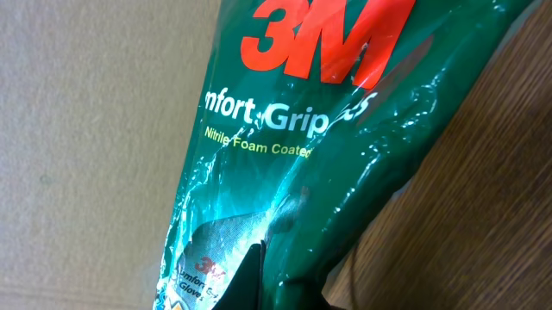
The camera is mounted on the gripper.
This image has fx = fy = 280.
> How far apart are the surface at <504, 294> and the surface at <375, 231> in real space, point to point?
about 3.4 inches
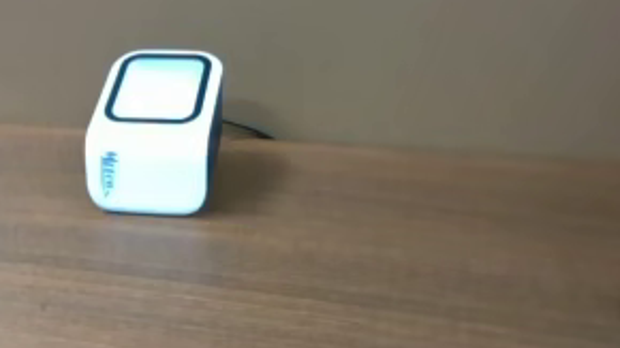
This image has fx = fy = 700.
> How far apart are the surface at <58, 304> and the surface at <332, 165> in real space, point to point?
about 10.5 inches
